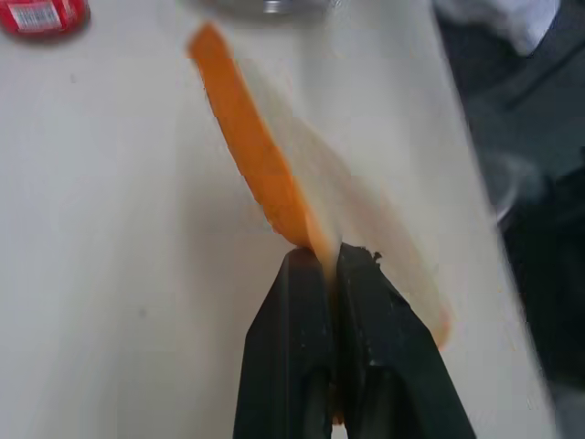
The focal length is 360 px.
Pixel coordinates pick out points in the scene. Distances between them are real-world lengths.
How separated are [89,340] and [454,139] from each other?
0.241 metres

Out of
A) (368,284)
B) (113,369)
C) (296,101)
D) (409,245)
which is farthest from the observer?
(296,101)

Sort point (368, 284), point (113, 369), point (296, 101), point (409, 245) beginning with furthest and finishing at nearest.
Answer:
point (296, 101)
point (409, 245)
point (113, 369)
point (368, 284)

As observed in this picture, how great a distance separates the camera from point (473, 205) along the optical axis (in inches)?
8.59

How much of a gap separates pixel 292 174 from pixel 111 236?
134 millimetres

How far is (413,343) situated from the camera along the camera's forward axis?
63mm

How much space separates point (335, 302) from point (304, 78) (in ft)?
0.690

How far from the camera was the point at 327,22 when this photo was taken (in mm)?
284

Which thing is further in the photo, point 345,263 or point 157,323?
point 157,323

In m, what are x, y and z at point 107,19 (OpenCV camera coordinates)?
(-0.132, -0.146, 0.257)

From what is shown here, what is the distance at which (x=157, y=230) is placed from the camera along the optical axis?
0.596ft

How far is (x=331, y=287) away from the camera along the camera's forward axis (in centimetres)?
7.9

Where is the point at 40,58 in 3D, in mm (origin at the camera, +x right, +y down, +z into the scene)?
(-163, -107, 233)

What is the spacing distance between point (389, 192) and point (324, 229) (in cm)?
14.1

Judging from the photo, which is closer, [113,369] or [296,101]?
[113,369]

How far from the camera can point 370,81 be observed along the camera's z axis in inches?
10.12

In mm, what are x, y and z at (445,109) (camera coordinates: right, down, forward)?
(109, -80, 254)

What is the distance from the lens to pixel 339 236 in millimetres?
85

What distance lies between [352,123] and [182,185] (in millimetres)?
116

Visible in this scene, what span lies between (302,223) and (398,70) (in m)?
0.230

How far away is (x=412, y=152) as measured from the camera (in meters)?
0.231

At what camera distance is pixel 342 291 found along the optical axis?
74 mm

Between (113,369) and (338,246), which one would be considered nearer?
(338,246)
